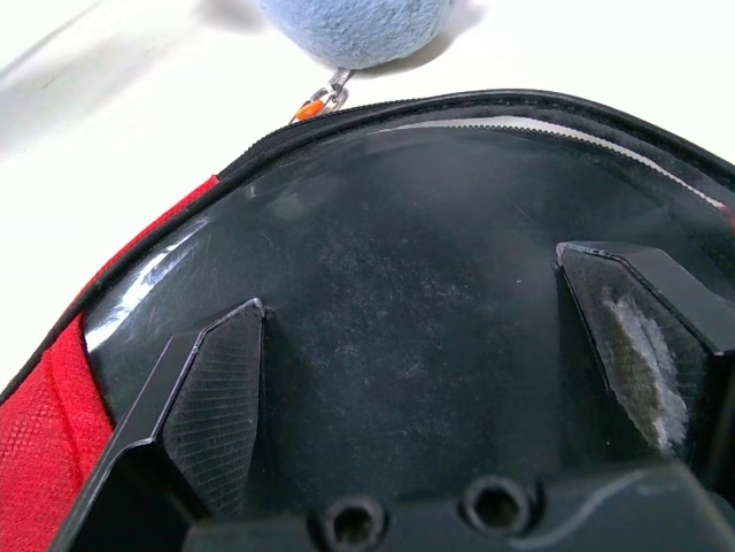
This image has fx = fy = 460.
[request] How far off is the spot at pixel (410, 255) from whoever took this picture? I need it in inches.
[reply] I'd estimate 4.3 inches.
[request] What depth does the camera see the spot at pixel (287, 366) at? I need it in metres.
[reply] It's 0.102 metres away.
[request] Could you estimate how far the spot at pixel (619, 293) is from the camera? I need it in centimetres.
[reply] Roughly 7.6 centimetres from the viewpoint.
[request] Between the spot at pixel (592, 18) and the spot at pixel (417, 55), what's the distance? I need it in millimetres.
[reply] I'd say 68 millimetres.
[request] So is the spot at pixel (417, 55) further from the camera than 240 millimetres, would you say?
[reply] no
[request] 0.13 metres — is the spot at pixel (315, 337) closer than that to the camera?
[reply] yes
